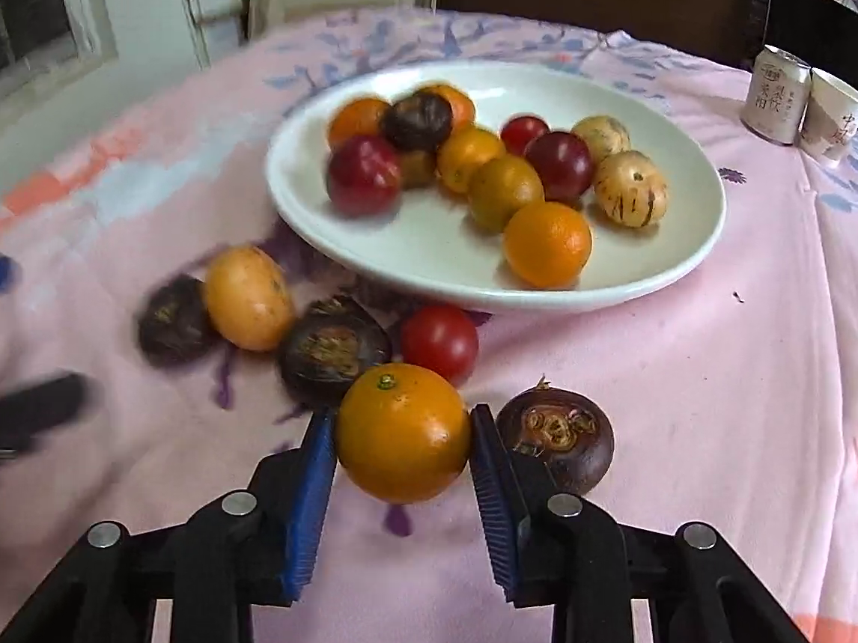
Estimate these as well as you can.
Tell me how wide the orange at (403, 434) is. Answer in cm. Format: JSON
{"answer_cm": 3.2}
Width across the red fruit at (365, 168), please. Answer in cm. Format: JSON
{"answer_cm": 3.6}
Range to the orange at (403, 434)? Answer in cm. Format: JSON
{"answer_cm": 10.2}
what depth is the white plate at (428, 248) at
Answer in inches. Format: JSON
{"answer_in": 8.5}
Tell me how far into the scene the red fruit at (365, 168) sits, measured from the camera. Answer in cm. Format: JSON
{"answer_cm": 21.0}
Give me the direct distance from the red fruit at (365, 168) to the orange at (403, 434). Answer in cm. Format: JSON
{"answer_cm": 14.3}
